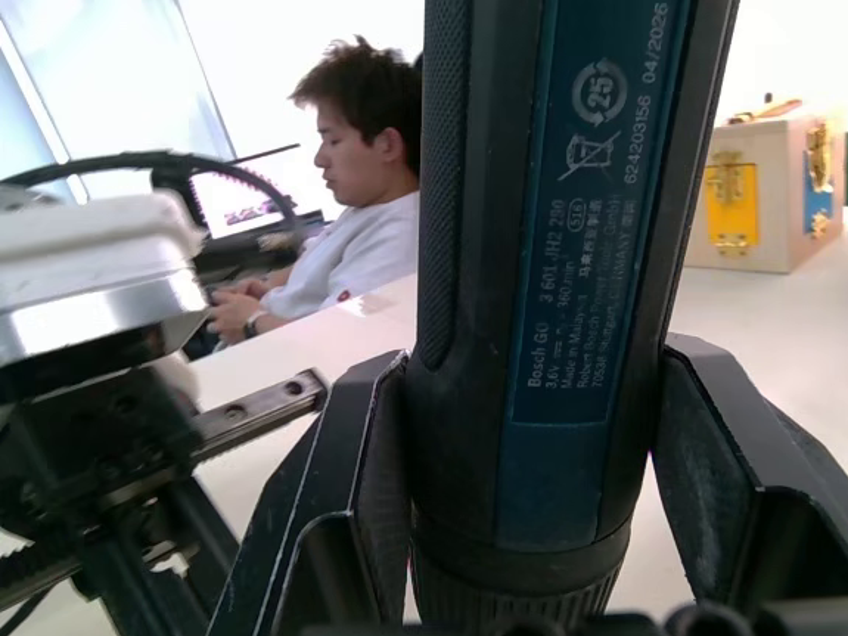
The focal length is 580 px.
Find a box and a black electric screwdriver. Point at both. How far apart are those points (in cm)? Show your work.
Box: at (772, 196), depth ≈ 48.6 cm
Black electric screwdriver: at (568, 106), depth ≈ 6.1 cm
Difference across the image ≈ 26.3 cm
Depth difference = 48.6 - 6.1 = 42.5 cm
Distance = √(difference across the image² + depth difference²) = √(26.3² + 42.5²) = 50.0 cm
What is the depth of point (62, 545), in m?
0.130
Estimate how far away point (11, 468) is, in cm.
13.0
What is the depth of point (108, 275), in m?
0.106
